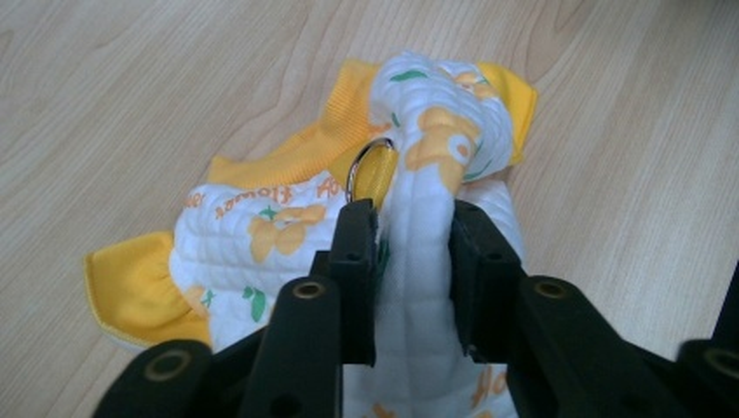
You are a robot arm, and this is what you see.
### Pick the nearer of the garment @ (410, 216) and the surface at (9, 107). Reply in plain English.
Of the garment @ (410, 216) and the surface at (9, 107), the lower depth value goes to the garment @ (410, 216).

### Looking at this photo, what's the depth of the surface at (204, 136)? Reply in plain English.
Seen from the camera, the surface at (204, 136) lies at a depth of 203 millimetres.

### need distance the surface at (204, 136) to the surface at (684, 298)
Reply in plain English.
Going straight from the surface at (204, 136) to the surface at (684, 298) covers 259 millimetres.

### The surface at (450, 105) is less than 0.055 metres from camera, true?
no

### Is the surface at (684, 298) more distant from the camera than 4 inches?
yes

